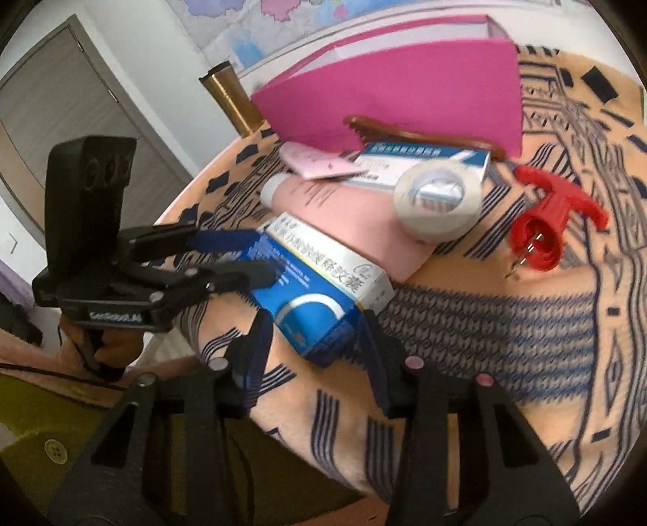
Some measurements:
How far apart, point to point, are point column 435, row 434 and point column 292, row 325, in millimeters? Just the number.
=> 92
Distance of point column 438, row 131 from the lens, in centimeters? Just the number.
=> 18.0
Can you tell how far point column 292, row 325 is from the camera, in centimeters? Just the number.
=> 12.6
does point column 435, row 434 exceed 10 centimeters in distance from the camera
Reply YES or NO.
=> NO
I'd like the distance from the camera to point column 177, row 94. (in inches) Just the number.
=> 31.4
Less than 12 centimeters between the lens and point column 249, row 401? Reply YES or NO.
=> YES
